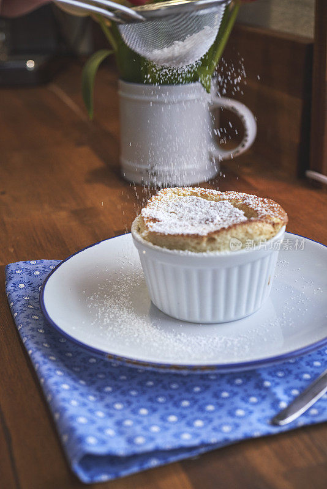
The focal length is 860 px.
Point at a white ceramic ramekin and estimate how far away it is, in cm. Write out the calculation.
Position in the image: (209, 279)
Opposite edges: (145, 279), (271, 280)
Size in the image = √((271 - 145)² + (280 - 279)²) = 126 px
Actual size ≈ 7.3 cm
Depth = focal length · actual size / size in the image = 860 · 7.3 / 126 = 49.8 cm
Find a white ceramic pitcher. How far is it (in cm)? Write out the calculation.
Position in the image: (174, 132)
Opposite edges: (121, 132), (256, 132)
Size in the image = 256 - 121 = 135 px
Actual size ≈ 12.4 cm
Depth = focal length · actual size / size in the image = 860 · 12.4 / 135 = 79.0 cm
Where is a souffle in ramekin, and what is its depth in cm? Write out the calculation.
Position in the image: (209, 252)
Opposite edges: (139, 251), (277, 252)
Size in the image = √((277 - 139)² + (252 - 251)²) = 138 px
Actual size ≈ 8.1 cm
Depth = focal length · actual size / size in the image = 860 · 8.1 / 138 = 50.5 cm
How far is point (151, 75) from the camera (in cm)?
76.6
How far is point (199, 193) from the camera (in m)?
0.56
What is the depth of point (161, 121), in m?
0.78
